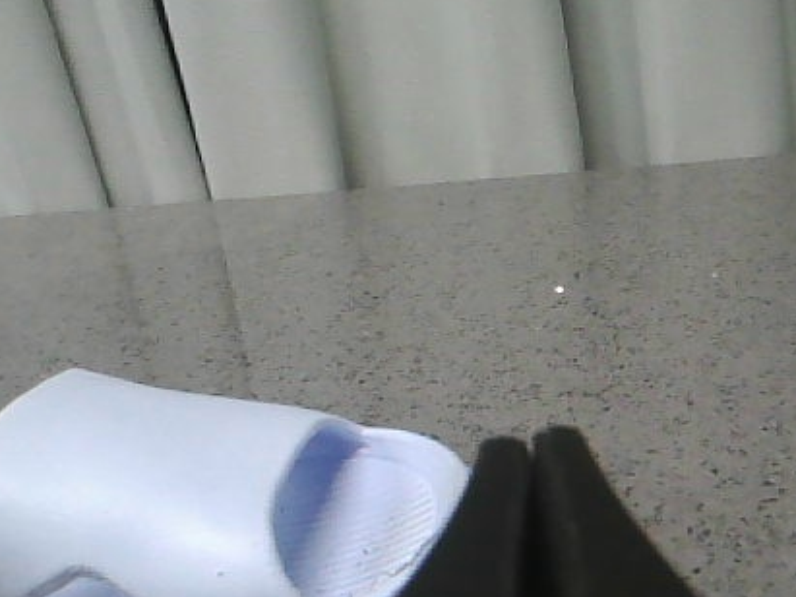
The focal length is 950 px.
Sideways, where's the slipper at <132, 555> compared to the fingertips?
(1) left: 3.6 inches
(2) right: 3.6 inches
(1)
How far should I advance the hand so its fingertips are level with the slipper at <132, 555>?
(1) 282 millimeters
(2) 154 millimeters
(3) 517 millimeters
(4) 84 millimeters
(4)
